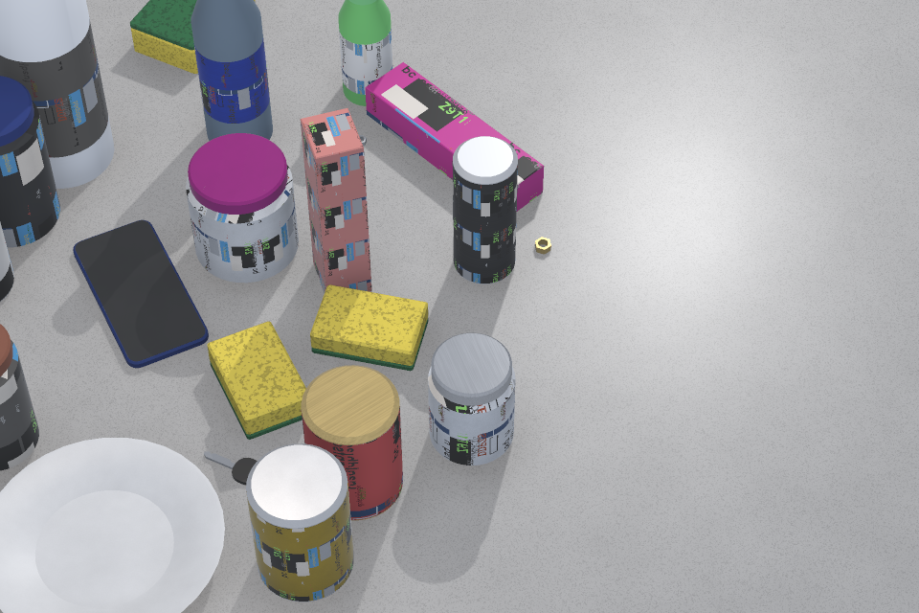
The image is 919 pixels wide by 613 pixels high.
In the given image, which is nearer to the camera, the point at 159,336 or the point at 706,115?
the point at 159,336

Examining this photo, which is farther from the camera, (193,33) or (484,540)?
(193,33)

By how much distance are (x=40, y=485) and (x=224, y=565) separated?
6.37 inches

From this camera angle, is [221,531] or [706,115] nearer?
[221,531]

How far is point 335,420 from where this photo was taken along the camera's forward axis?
1521 millimetres

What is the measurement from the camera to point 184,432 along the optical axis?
5.413 ft

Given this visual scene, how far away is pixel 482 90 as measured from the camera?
6.212ft

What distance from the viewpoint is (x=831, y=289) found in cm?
174.1

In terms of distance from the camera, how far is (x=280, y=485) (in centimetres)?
148.5

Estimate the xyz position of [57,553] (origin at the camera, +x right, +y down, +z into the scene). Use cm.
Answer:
(-30.9, 18.9, 157.4)

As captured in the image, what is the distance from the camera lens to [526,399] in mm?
1669

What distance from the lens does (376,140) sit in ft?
6.082

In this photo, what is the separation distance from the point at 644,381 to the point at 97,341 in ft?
1.497

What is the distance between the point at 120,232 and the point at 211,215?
12.7 centimetres

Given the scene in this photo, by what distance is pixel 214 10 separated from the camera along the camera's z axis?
1.721 metres

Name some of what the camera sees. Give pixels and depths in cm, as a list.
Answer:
- key (235, 467): 162.4 cm
- sponge (369, 328): 168.5 cm

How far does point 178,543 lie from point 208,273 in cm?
27.6

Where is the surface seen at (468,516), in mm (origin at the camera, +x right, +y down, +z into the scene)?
(7, 164, 1598)
